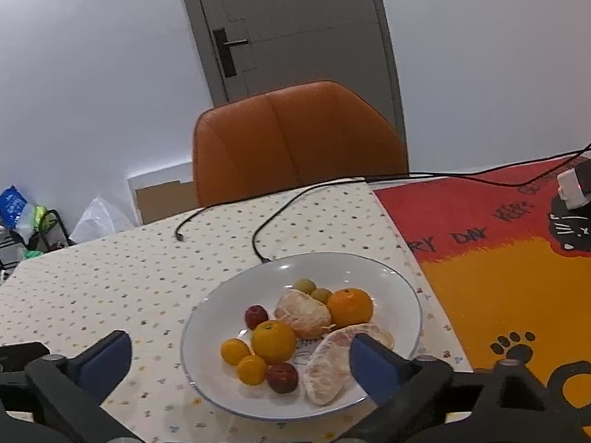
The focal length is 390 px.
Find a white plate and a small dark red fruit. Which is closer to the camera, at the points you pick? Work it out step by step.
White plate: pixel (217, 319), depth ≈ 37.1 cm
Small dark red fruit: pixel (283, 377), depth ≈ 28.8 cm
Comparison: 28.8 < 37.1
Answer: small dark red fruit
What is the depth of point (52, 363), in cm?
8.9
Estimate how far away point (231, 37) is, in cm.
157.9
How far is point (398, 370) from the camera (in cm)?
9.7
